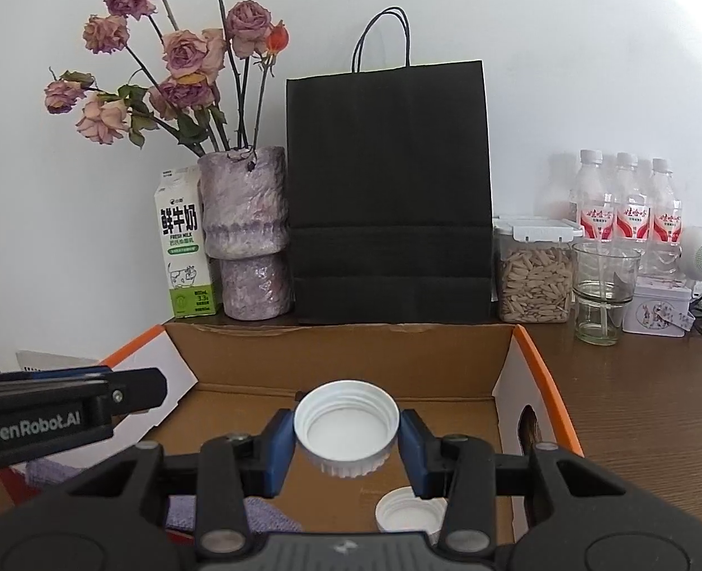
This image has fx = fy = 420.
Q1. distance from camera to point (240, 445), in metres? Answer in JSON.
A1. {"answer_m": 0.094}

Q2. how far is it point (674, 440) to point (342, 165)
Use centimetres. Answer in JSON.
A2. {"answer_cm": 46.7}

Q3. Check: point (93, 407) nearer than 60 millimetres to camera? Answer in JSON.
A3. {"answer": false}

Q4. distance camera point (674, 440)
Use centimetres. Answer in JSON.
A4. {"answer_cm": 24.3}

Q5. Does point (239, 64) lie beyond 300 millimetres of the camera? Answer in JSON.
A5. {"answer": true}

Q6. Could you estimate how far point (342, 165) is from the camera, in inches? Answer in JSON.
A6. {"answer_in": 20.0}

